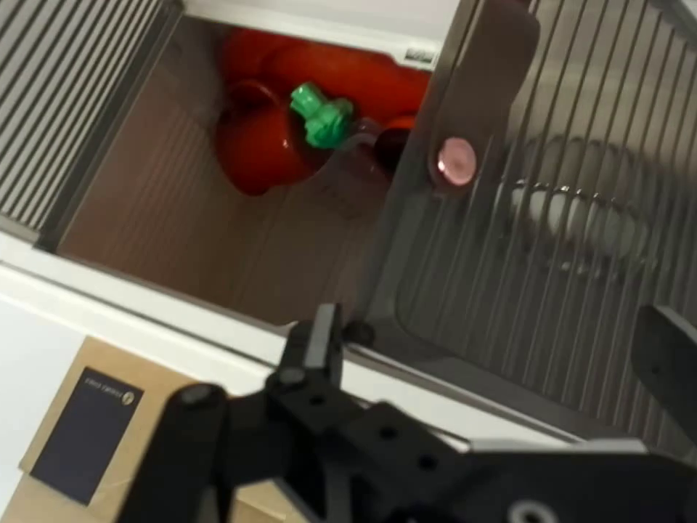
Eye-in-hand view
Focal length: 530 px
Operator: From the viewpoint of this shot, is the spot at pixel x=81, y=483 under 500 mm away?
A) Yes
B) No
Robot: A
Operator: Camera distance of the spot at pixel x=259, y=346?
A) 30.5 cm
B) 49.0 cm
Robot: A
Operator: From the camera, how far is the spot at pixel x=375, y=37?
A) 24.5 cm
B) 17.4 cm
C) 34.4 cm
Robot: C
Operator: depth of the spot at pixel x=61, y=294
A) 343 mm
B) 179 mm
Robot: A
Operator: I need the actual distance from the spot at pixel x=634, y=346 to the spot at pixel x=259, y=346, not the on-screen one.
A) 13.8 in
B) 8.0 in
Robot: B
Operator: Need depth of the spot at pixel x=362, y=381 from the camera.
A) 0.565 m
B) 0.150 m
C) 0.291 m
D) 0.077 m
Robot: C
